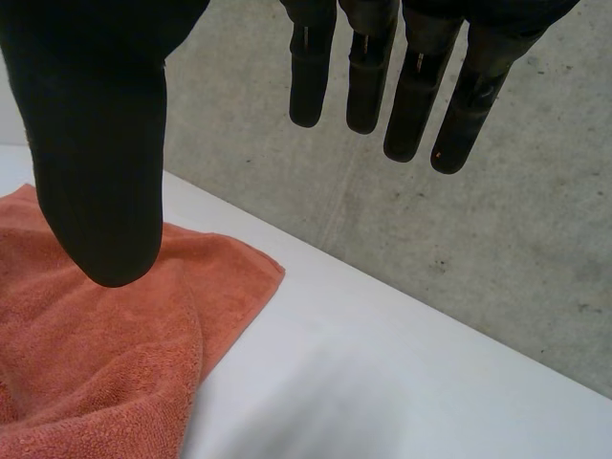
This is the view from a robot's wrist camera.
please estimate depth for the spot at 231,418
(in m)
0.286 m.
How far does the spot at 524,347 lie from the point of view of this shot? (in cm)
57.8 cm.
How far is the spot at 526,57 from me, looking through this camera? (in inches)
21.0 in.
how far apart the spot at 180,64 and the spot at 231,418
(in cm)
76.5 cm.
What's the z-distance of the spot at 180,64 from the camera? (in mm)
822 mm.
